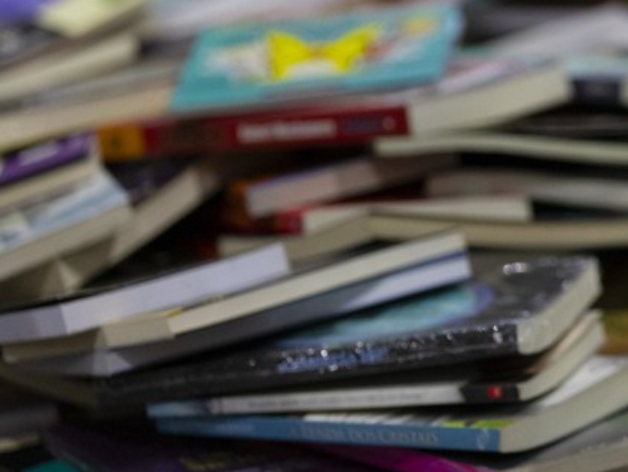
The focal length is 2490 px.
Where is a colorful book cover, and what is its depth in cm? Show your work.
Position in the image: (389, 332)
Endpoints: (98, 404), (598, 288)
Size in pixels = sqrt((598 - 98)^2 + (404 - 288)^2) = 513 px
Real size ≈ 24.3 cm
Depth = focal length * real size / size in pixels = 2490 * 24.3 / 513 = 117.9 cm
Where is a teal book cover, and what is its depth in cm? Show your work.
Position in the image: (319, 55)
Endpoints: (179, 79), (462, 32)
Size in pixels = sqrt((462 - 179)^2 + (79 - 32)^2) = 287 px
Real size ≈ 16.3 cm
Depth = focal length * real size / size in pixels = 2490 * 16.3 / 287 = 141.4 cm
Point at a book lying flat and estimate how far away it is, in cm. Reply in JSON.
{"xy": [439, 420], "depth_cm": 114.7}
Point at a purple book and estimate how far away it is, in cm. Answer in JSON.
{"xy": [548, 459], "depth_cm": 114.9}
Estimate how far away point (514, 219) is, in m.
1.38
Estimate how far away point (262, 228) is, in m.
1.34
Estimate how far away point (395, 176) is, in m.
1.38
